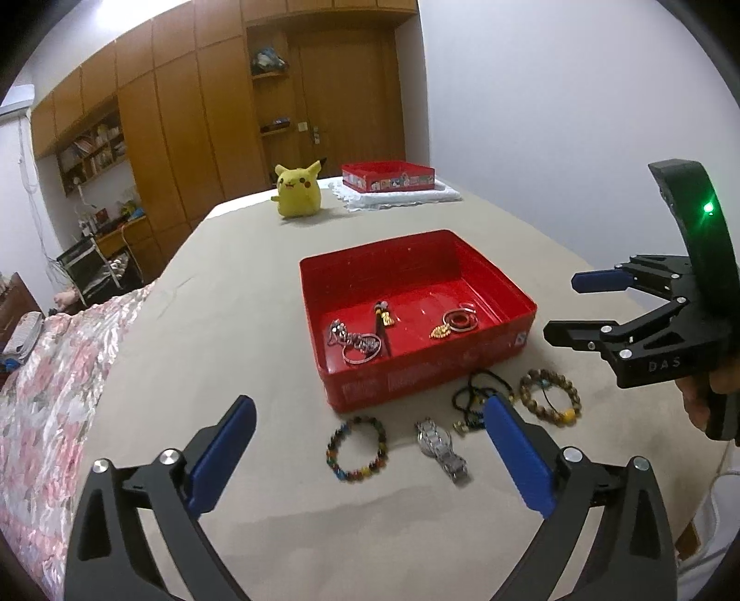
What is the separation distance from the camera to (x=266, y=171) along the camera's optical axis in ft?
6.16

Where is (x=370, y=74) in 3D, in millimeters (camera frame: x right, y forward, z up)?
(1, 2001, 2309)

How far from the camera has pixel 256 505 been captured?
0.669 ft

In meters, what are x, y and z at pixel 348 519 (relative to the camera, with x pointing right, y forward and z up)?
(-0.019, 0.195, -0.174)

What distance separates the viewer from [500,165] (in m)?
1.34

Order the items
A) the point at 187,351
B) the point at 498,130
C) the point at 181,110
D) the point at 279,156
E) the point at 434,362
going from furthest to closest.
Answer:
1. the point at 279,156
2. the point at 181,110
3. the point at 498,130
4. the point at 187,351
5. the point at 434,362

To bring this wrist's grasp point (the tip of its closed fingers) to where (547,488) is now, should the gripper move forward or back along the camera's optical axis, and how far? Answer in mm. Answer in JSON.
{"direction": "back", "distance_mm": 74}

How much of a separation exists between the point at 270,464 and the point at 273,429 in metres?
0.04

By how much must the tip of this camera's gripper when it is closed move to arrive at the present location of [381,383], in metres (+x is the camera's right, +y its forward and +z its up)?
(0.011, 0.138, -0.032)

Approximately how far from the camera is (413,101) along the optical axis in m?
2.02

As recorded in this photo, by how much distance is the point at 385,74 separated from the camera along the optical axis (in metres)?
2.03

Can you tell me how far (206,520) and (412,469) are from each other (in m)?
0.21

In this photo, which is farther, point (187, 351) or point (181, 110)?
point (181, 110)

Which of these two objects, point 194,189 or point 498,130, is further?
point 194,189

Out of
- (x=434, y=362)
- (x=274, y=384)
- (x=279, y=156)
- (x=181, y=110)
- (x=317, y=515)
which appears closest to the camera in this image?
(x=317, y=515)

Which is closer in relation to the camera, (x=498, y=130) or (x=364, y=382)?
(x=364, y=382)

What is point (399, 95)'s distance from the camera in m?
2.19

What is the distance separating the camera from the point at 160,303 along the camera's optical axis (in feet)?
1.60

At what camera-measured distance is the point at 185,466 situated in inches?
2.46

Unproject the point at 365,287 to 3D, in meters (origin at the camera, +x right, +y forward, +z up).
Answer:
(-0.009, 0.453, 0.043)

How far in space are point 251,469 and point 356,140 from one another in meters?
2.87

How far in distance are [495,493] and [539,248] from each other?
52.7cm

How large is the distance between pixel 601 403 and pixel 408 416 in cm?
23.7

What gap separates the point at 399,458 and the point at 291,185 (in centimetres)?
68.9

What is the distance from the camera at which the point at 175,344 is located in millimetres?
386

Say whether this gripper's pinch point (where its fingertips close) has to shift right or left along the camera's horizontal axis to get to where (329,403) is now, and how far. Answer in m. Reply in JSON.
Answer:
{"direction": "left", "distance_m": 0.043}

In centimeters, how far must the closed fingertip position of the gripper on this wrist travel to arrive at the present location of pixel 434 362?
15.6
